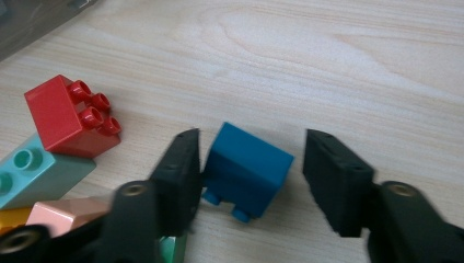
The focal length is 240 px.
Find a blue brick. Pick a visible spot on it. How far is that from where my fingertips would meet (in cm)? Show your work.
Where the fingertips would meet: pixel (250, 145), depth ≈ 11.2 cm
Blue brick: pixel (246, 167), depth ≈ 8.5 cm
Forward = object depth - fingertip depth = 8.5 - 11.2 = -2.7 cm
Right of the fingertips ≈ -0.3 cm
Down from the fingertips ≈ 0.6 cm
Total distance = sqrt(forward^2 + right^2 + down^2) = sqrt((-2.7)^2 + (-0.3)^2 + 0.6^2) = 2.8 cm
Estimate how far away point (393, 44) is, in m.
0.133
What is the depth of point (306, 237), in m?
0.115
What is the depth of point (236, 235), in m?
0.118
